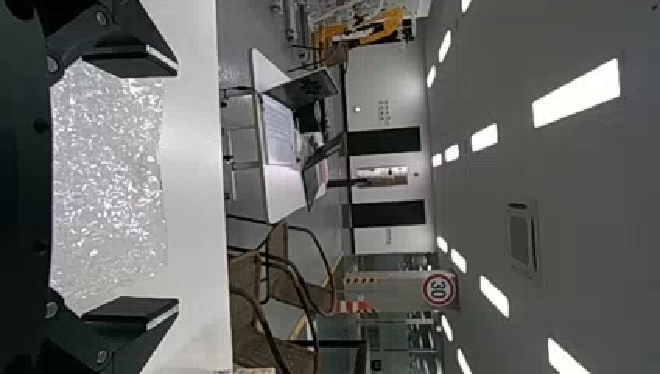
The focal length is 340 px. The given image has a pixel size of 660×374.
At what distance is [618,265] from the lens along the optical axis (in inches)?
91.48

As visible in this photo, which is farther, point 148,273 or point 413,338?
point 413,338

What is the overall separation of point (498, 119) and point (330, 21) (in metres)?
3.519

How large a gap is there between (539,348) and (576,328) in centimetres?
83.9

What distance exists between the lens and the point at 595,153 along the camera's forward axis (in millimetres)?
2501

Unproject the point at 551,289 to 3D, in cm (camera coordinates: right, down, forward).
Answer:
(209.4, 99.8, 323.3)

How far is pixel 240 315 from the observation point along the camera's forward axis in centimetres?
151.1

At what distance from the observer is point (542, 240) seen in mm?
3353

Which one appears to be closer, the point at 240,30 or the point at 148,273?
the point at 148,273

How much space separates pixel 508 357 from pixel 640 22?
13.132 ft

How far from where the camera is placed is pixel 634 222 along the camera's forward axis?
2.164 meters

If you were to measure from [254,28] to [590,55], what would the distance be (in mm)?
2782

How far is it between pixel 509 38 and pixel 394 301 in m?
4.412

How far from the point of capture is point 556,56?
2.960m

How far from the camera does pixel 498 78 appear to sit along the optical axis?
4.197 metres

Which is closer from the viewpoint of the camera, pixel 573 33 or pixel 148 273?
pixel 148 273

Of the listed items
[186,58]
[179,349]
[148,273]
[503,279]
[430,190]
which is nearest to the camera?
[148,273]

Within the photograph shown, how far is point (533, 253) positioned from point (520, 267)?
1.275ft

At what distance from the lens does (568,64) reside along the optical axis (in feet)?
9.118

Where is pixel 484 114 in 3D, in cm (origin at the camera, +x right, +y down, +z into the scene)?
(210.7, -99.7, 472.4)

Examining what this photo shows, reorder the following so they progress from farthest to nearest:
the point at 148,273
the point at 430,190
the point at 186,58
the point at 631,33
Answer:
the point at 430,190 → the point at 631,33 → the point at 186,58 → the point at 148,273

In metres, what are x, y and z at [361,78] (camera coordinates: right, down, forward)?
(0.604, -2.368, 7.485)

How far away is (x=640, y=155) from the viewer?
2.088 m
